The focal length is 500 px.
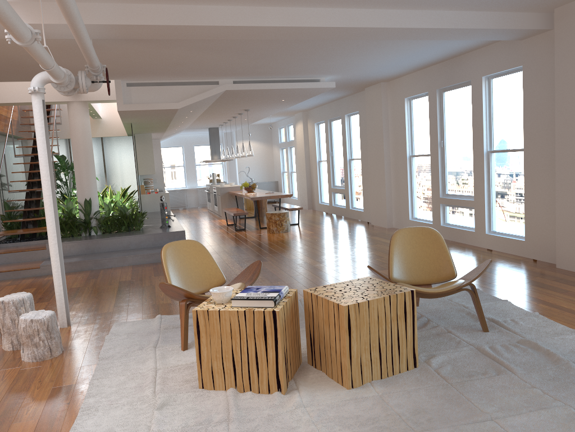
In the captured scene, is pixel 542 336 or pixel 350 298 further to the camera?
pixel 542 336

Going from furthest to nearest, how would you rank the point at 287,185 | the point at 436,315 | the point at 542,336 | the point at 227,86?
the point at 287,185 > the point at 227,86 > the point at 436,315 > the point at 542,336

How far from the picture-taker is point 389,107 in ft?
30.2

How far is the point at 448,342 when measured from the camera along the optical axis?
361 centimetres

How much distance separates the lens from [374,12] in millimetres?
4878

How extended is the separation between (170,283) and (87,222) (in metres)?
4.73

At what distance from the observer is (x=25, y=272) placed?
22.9ft

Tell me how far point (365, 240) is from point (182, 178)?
10.6m

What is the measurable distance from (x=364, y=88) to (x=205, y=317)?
25.5ft

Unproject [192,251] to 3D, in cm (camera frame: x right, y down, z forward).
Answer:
(-85, 32, 448)

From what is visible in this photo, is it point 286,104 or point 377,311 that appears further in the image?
point 286,104

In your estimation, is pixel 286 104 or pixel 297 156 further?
pixel 297 156

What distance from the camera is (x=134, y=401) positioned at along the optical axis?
298 cm

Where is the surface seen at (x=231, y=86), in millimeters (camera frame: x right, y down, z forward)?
(-868, -1991, 7659)

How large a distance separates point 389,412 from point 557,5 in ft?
15.3

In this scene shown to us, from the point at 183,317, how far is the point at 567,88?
451 cm

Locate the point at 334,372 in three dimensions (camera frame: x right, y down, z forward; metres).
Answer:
(0.29, 0.97, 3.09)

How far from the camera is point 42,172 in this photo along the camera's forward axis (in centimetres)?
440

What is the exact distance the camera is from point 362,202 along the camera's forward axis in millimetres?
10912

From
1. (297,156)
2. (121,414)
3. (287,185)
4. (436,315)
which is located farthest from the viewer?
(287,185)

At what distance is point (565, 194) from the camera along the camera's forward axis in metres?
5.38

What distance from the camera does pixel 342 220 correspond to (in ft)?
36.1

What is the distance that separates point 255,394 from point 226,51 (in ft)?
13.7
